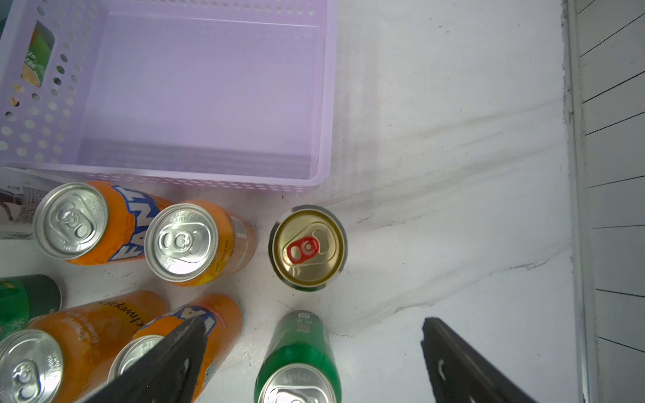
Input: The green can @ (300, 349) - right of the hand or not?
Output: No.
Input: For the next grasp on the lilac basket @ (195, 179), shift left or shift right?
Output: Left.
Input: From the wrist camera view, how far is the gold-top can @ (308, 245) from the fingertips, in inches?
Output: 3.1 in.
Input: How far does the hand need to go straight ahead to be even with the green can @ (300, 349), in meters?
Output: 0.044 m.
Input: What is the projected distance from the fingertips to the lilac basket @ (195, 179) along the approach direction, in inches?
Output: 5.7 in.
